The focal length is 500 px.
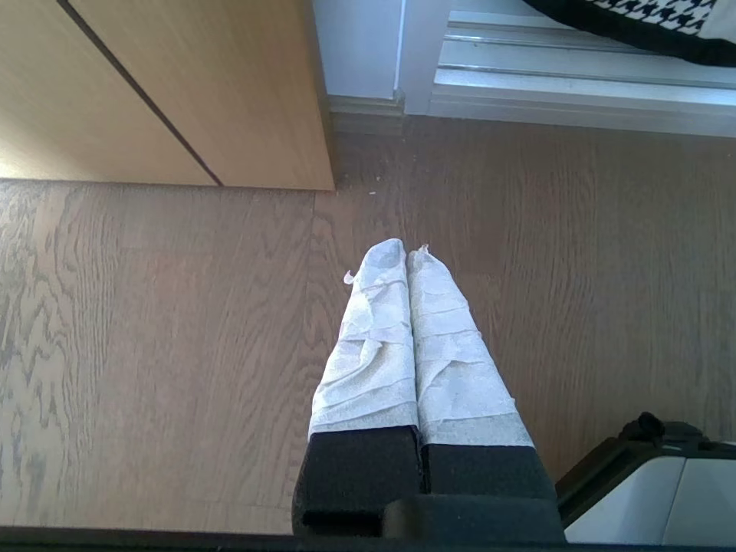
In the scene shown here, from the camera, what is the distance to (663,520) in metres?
0.41

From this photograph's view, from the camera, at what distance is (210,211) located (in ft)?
2.28

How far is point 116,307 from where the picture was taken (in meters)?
0.67

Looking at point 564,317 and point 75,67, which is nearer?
point 75,67

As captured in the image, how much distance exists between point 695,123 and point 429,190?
1.235 ft

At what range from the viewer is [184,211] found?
69.4 cm

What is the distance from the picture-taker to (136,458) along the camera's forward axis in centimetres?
64.3

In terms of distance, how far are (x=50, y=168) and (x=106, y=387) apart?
0.975 ft

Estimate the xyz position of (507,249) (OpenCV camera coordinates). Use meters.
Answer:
(0.193, -0.036, 0.699)

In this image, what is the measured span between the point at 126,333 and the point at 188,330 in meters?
0.08

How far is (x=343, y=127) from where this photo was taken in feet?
2.33

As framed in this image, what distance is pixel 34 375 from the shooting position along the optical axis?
2.162 ft

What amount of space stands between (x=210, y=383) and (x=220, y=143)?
0.32 metres

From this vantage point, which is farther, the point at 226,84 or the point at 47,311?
the point at 47,311

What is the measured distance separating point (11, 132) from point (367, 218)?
1.408ft

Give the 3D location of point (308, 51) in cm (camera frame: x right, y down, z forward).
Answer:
(-4.5, -16.9, 37.8)

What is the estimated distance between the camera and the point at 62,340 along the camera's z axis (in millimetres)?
664

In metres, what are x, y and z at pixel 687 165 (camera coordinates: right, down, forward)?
(0.453, -0.157, 0.720)

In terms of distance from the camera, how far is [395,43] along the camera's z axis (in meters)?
0.55

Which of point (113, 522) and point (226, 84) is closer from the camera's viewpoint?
point (226, 84)

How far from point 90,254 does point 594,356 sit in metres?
0.70
